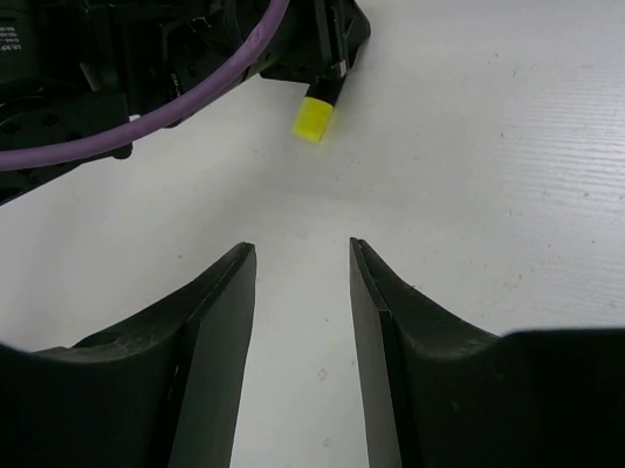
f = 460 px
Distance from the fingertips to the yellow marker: 8.7 in.
